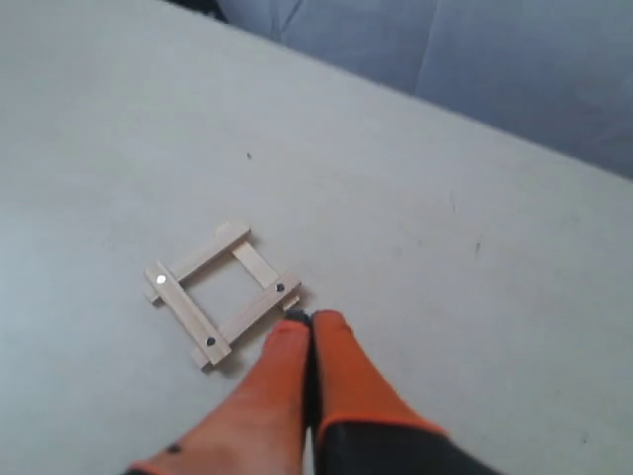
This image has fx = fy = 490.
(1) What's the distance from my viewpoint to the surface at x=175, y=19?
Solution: about 27.8 in
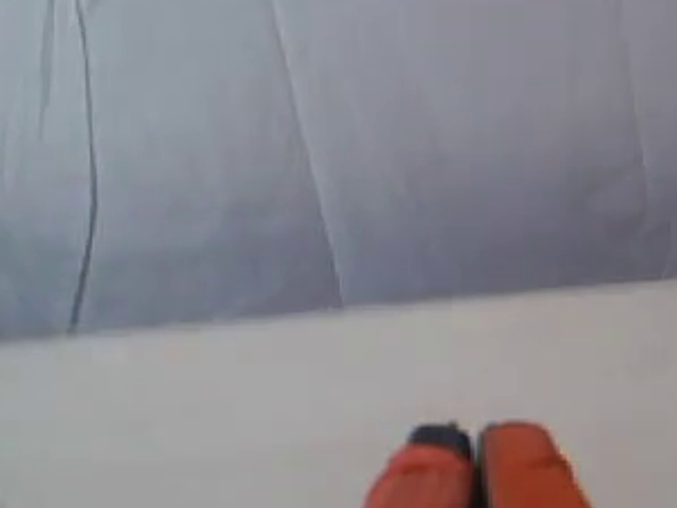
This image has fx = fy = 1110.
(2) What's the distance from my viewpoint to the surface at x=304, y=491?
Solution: about 22.7 in
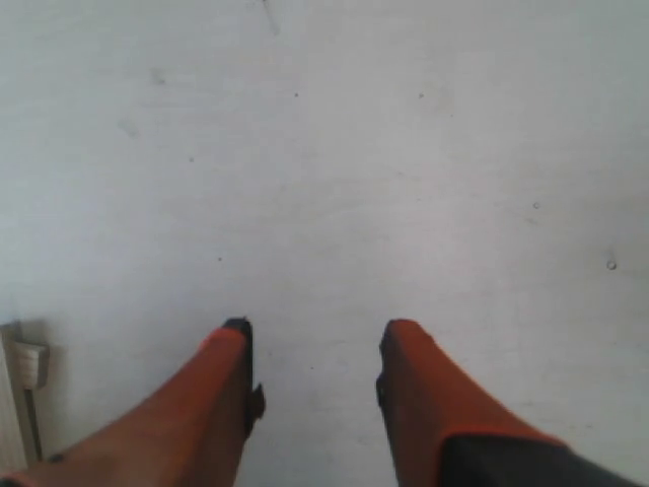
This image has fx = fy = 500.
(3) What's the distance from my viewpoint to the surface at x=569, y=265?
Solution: about 8.0 in
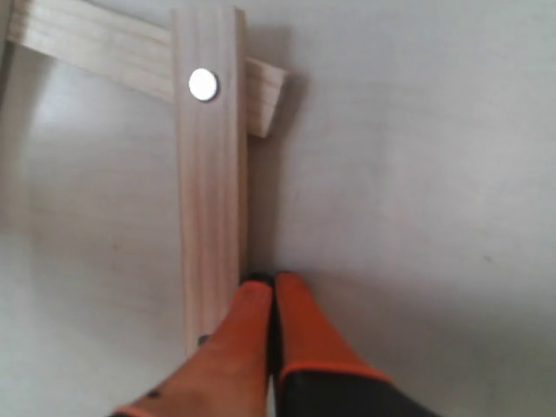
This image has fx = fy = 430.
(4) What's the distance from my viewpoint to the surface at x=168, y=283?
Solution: about 5.3 in
